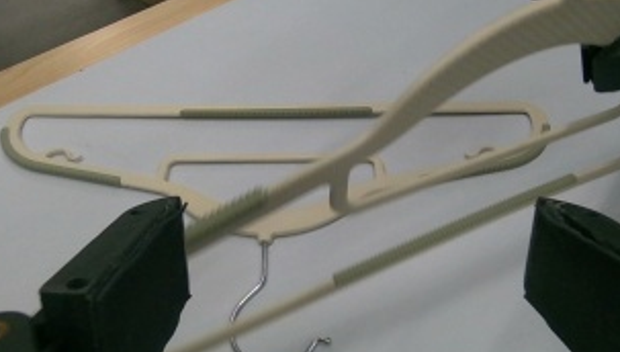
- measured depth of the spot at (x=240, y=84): 38.0 cm
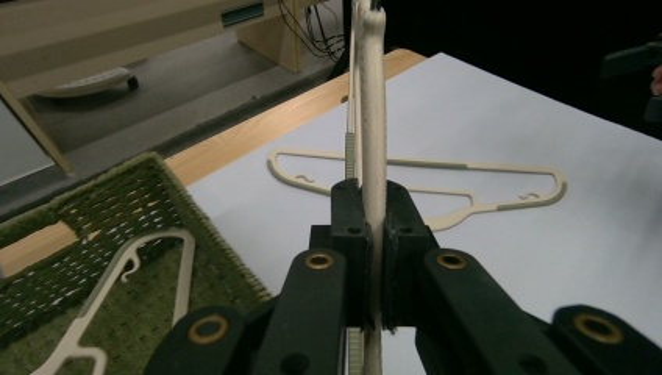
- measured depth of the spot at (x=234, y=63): 191.8 cm
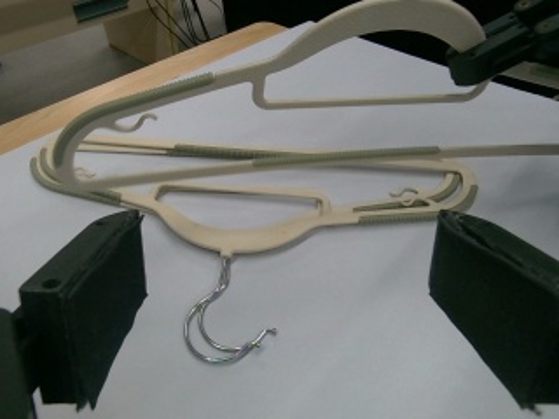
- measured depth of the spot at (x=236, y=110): 43.3 cm
